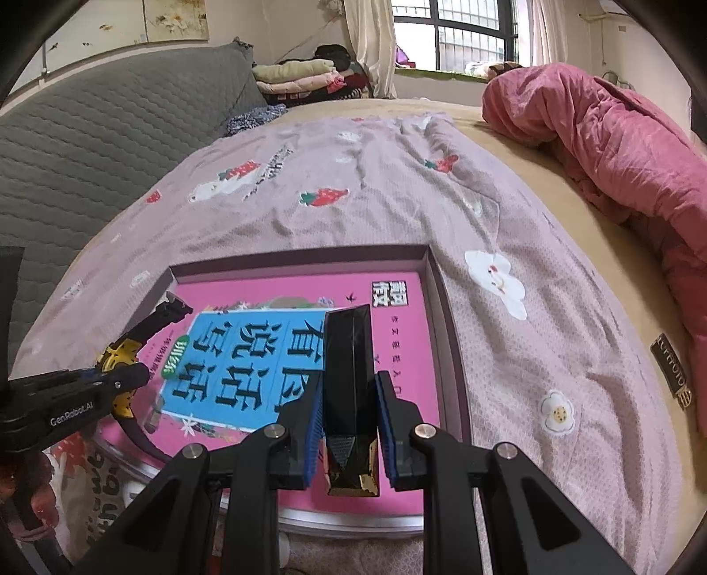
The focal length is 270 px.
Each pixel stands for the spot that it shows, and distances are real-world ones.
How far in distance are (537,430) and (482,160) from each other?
436 millimetres

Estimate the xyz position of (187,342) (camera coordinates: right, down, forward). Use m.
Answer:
(-0.158, 0.032, 0.227)

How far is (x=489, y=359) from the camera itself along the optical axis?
192 millimetres

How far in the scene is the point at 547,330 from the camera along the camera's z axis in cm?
20.5

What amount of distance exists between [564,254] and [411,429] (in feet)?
0.973

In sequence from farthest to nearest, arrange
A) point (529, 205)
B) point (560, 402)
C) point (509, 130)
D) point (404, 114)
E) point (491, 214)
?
point (404, 114)
point (509, 130)
point (529, 205)
point (491, 214)
point (560, 402)

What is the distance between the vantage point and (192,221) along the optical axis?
39.2 cm

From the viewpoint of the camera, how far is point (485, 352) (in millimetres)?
198

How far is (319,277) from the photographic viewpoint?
268mm

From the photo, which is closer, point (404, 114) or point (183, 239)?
point (183, 239)

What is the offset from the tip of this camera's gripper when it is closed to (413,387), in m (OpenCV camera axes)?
(0.042, 0.017, 0.048)

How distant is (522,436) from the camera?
14.9 cm

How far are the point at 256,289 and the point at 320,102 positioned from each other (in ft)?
5.164

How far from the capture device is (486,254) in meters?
0.277

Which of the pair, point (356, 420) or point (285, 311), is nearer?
point (356, 420)

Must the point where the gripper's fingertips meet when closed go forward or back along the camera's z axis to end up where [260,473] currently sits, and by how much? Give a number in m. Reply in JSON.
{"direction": "back", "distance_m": 0.072}

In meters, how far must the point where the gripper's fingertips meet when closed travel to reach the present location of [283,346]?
0.102

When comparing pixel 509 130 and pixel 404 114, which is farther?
pixel 404 114

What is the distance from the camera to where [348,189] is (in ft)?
1.264

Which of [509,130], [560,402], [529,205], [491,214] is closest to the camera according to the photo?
[560,402]

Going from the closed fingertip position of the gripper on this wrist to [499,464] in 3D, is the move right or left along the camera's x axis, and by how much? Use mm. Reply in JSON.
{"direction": "right", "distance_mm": 40}

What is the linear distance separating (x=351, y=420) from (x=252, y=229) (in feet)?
1.053

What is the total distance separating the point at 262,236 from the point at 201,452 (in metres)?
0.313

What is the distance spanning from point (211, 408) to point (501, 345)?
9.09 inches

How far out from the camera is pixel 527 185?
1.338ft

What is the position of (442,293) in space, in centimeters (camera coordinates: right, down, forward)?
(7.0, -1.3, 19.9)

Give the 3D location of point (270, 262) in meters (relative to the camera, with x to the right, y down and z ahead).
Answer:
(-0.083, -0.049, 0.268)
